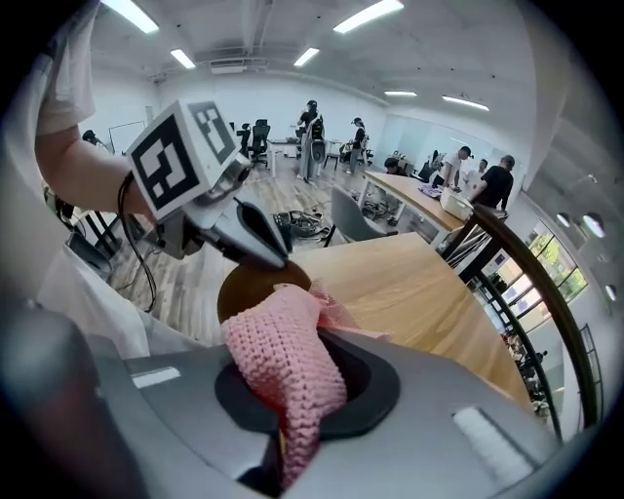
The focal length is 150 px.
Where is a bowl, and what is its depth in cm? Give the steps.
Pixel: (245, 287)
Edges: (218, 295), (298, 265)
Size in pixels = sqrt((298 - 218)^2 + (295 - 265)^2) = 85 px
Actual size ≈ 10.7 cm
Depth = focal length * actual size / size in pixels = 150 * 10.7 / 85 = 18.9 cm
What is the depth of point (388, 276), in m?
0.422
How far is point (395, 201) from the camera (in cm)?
241.0
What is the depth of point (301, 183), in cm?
303.4
